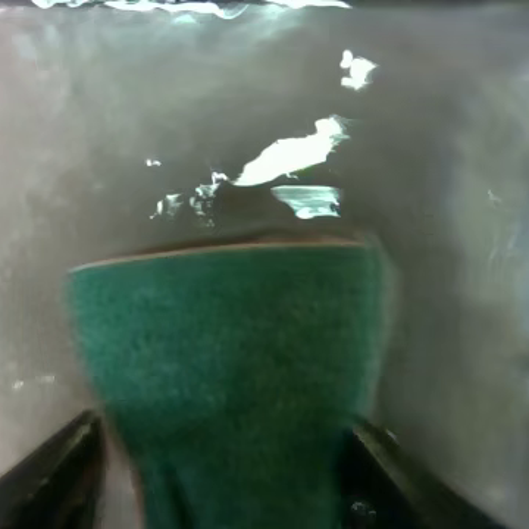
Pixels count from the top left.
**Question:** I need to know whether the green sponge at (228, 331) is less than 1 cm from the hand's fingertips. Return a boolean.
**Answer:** False

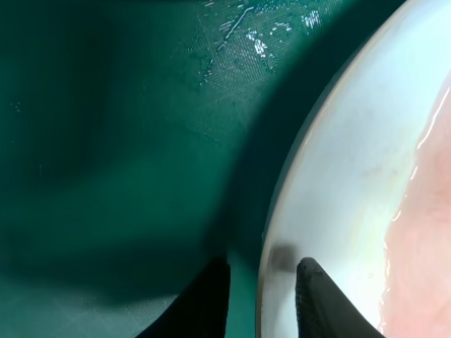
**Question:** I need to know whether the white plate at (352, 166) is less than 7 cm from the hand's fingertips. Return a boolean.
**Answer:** True

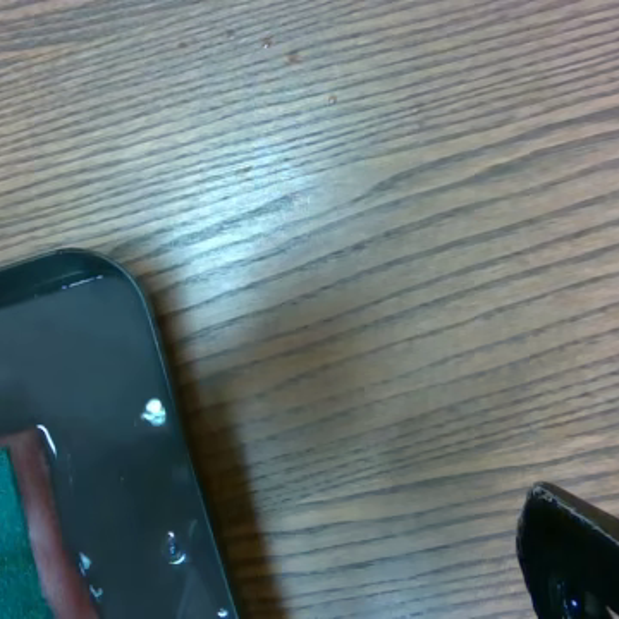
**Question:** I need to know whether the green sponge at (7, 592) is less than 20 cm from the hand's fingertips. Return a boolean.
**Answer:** True

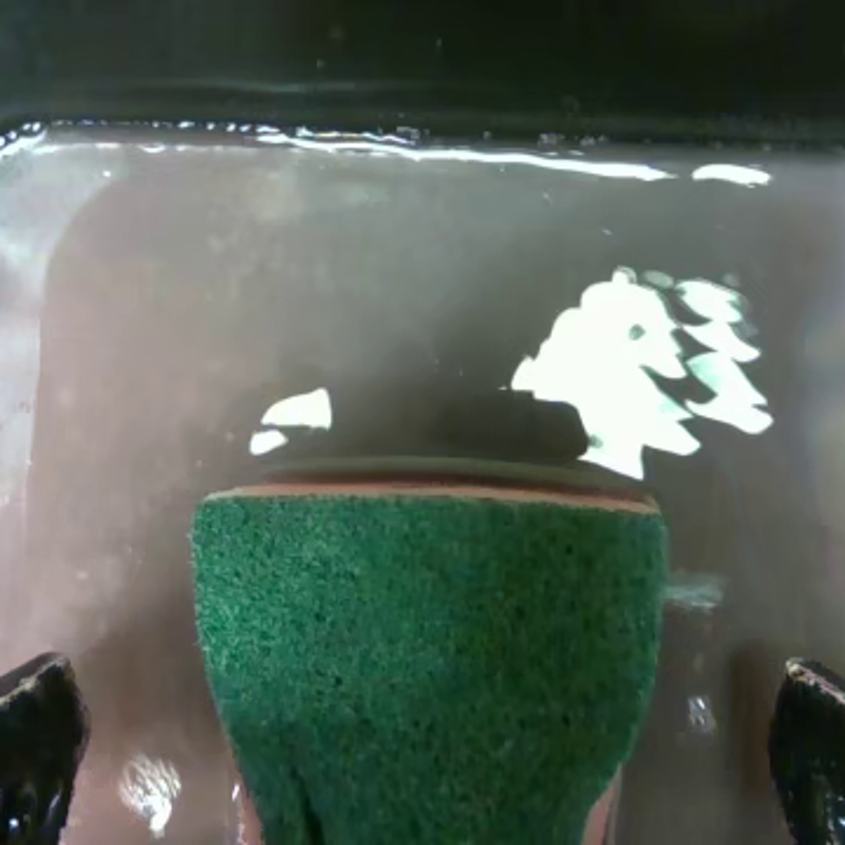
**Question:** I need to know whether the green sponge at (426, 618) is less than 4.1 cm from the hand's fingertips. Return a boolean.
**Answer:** True

